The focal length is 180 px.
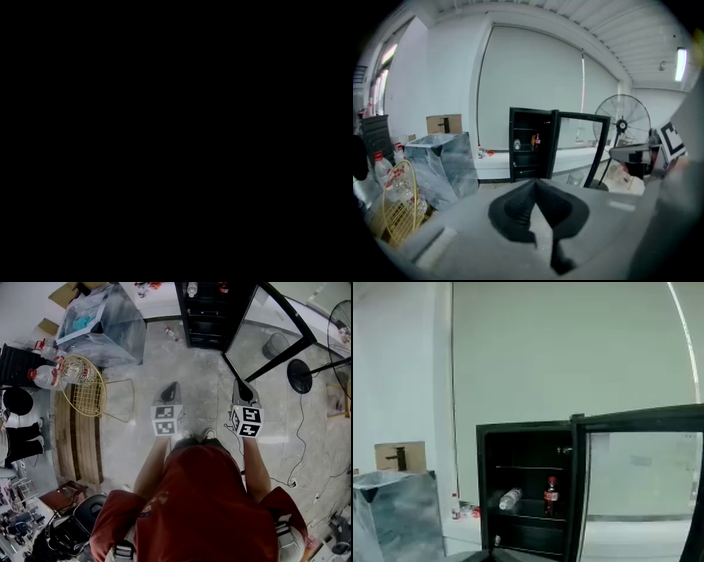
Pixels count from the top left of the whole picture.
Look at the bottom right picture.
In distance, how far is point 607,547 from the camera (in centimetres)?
96.7

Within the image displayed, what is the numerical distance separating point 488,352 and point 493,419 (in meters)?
0.517

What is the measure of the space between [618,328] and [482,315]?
3.302 feet

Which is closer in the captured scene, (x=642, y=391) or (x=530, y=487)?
(x=530, y=487)

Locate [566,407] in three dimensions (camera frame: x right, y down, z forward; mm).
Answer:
(257, -99, 1270)

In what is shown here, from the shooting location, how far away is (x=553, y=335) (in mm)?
1305

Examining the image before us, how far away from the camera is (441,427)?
1.203 m

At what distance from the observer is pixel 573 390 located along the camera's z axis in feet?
4.169

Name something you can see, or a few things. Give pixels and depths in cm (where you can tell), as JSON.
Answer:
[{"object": "clear bottle", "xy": [509, 500]}, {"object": "soda bottle", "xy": [550, 496], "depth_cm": 74.3}]

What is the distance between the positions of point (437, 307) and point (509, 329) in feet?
1.979

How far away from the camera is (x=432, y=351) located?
1183 mm

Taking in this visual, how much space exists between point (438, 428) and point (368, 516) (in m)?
0.742

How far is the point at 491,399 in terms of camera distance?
1333mm

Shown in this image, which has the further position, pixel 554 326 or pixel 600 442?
pixel 554 326

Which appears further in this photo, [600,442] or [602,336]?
[602,336]

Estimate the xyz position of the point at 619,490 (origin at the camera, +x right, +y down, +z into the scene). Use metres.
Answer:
(0.651, 0.444, 1.174)

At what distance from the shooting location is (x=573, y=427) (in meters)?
0.598

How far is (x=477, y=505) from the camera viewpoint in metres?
1.307
